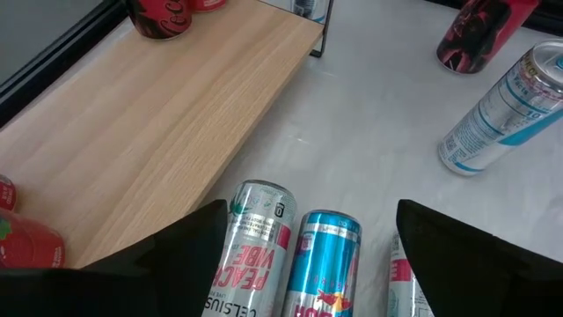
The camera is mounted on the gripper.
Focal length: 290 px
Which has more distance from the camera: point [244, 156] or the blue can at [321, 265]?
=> Point [244, 156] is farther.
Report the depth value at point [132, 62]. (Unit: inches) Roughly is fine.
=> Close to 12 in.
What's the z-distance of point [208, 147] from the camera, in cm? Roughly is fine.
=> Roughly 25 cm from the viewpoint.
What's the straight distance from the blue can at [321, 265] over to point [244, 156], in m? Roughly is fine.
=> It comes to 0.15 m.
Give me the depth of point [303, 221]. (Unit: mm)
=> 241 mm or so.
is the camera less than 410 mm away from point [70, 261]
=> yes
